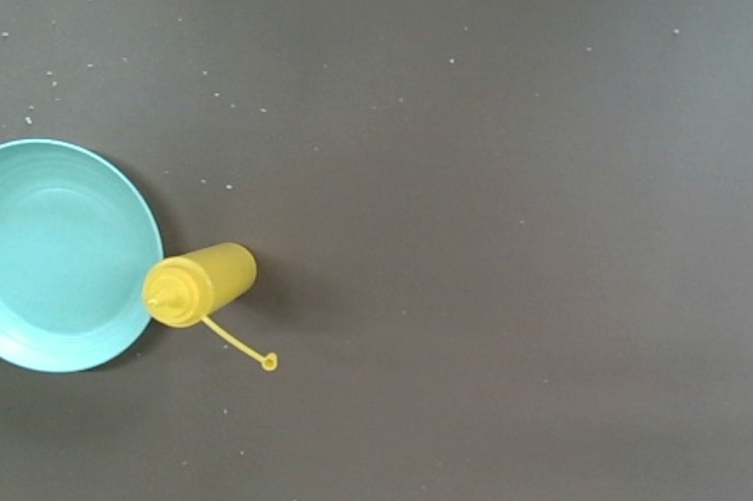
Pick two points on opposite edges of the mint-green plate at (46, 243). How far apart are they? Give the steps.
Real span ≈ 19.7 cm
Edge pixels: (22, 365), (65, 143)
Apparent span = √((65 - 22)² + (365 - 143)²) = 226 px
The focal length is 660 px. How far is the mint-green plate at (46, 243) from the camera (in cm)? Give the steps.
Distance = focal length · real span / apparent span = 660 · 19.7 / 226 = 57.5 cm
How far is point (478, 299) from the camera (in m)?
0.58
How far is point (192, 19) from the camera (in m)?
0.54
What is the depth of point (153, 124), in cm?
55.5
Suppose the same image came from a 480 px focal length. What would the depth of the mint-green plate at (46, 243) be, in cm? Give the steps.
Distance = focal length · real span / apparent span = 480 · 19.7 / 226 = 41.8 cm
